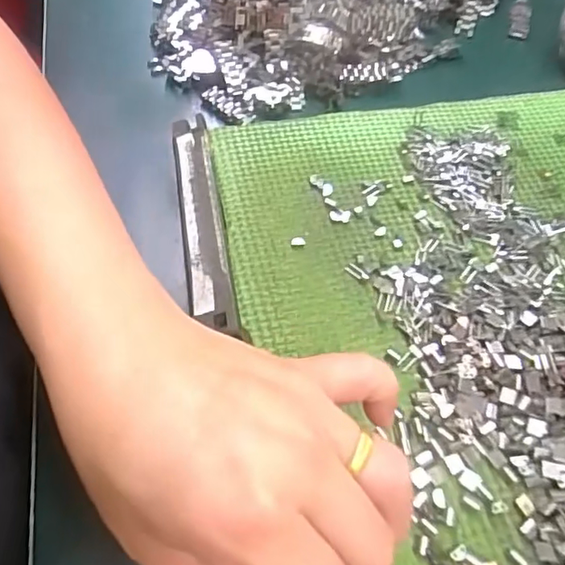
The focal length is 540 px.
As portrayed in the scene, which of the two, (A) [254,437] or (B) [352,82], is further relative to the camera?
(B) [352,82]

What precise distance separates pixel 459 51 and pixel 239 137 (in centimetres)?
18.2

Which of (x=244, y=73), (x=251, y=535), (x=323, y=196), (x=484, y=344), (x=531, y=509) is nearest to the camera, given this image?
(x=251, y=535)

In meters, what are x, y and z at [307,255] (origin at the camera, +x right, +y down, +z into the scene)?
(0.012, -0.015, 0.274)

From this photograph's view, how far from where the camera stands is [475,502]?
0.757 ft

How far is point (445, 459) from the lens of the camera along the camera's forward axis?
0.23 m

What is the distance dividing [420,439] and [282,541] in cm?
10.3

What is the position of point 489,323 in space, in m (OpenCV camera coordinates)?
(0.093, 0.016, 0.259)

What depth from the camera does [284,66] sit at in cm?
33.0

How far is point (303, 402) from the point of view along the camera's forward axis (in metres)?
0.18

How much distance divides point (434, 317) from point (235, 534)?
147 mm

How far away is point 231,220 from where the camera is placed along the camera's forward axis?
28.1cm

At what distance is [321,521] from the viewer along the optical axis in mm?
167

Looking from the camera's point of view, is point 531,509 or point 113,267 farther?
point 531,509

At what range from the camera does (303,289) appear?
10.47 inches

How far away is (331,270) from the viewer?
27.2 cm

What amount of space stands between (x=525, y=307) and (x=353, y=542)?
14.7cm

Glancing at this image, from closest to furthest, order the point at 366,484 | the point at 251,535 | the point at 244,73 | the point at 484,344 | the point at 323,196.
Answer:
the point at 251,535
the point at 366,484
the point at 484,344
the point at 323,196
the point at 244,73

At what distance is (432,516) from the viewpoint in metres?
0.23

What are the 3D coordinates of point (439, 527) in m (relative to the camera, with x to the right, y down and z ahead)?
(0.057, 0.089, 0.224)

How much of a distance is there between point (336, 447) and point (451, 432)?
3.20 inches

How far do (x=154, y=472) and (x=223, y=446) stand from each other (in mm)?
20

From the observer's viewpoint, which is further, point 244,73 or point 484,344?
point 244,73
